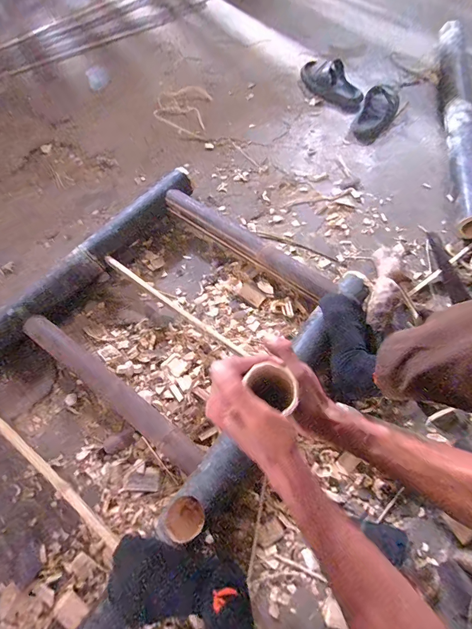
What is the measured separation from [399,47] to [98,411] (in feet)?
5.070

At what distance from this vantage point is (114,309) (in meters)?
0.742

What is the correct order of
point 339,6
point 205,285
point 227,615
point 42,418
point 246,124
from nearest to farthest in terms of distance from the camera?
point 227,615 → point 42,418 → point 205,285 → point 246,124 → point 339,6

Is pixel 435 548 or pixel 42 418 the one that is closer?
pixel 435 548

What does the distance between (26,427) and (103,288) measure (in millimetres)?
318

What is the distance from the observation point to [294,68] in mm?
1150

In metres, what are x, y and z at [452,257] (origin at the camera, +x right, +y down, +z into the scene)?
(0.528, -0.140, 0.788)

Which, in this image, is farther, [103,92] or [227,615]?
[103,92]

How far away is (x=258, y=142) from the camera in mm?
1002

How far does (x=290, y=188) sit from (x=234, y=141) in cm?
25.1

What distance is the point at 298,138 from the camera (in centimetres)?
99.5

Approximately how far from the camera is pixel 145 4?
140.8 cm

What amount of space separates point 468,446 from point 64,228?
1.026 m

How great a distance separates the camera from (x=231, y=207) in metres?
0.874

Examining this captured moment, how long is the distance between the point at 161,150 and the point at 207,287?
500 mm

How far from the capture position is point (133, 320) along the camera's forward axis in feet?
2.431

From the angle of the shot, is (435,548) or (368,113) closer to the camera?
(435,548)

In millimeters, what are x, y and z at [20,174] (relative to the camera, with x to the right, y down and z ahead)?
(-615, -399, 923)

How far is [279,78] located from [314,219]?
648 millimetres

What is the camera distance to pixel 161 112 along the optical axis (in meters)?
1.033

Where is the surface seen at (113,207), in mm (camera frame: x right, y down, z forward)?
(-329, -289, 867)

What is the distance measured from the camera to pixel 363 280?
0.685 meters

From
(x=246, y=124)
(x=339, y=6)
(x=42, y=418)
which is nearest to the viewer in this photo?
(x=42, y=418)
